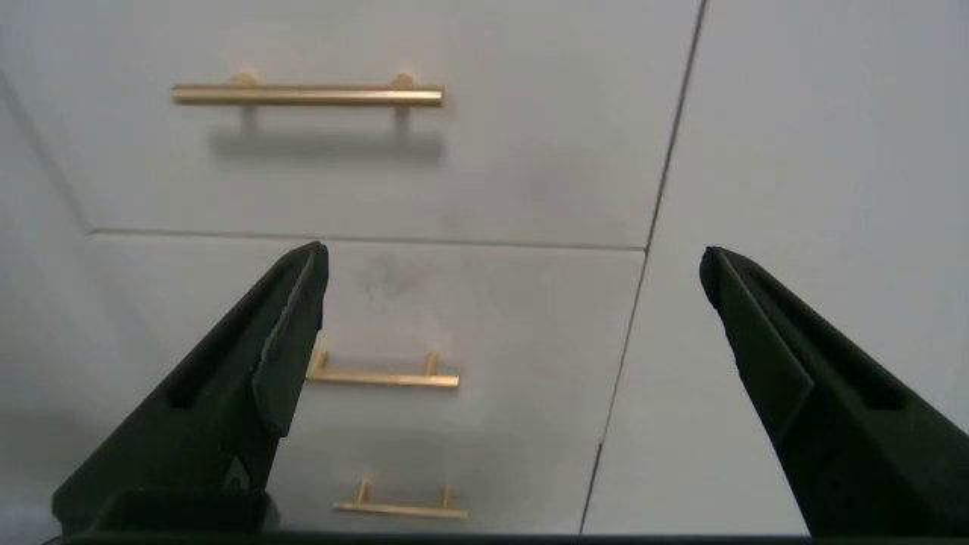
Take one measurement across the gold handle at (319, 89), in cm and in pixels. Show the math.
True size ≈ 14.6 cm
Edges: (173, 88), (442, 91)
Size in the image = sqrt((442 - 173)^2 + (91 - 88)^2) = 269 px
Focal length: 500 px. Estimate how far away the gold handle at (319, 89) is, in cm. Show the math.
Distance = focal length * true size / size in the image = 500 * 14.6 / 269 = 27.1 cm
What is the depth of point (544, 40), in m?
0.269
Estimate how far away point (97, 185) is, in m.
0.338
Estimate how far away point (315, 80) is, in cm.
28.8
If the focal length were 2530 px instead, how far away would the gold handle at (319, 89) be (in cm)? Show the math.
Distance = focal length * true size / size in the image = 2530 * 14.6 / 269 = 137.3 cm
